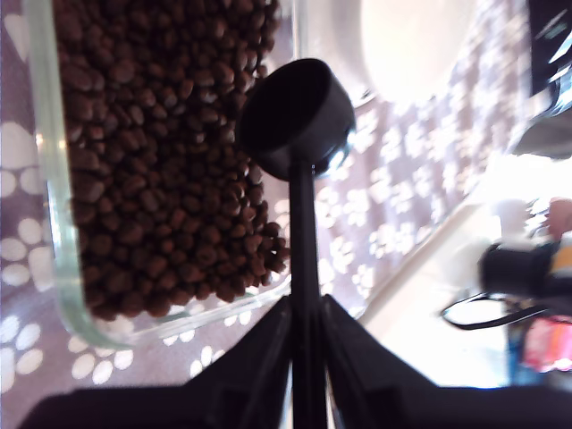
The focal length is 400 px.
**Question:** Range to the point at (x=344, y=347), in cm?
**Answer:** 9.5 cm

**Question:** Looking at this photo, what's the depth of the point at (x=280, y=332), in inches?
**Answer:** 4.1 in

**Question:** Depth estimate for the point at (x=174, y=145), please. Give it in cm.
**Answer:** 19.3 cm

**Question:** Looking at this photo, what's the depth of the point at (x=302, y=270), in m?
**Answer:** 0.124 m

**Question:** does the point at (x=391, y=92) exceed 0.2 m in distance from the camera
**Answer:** Yes

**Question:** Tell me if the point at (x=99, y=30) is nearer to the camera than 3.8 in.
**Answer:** No

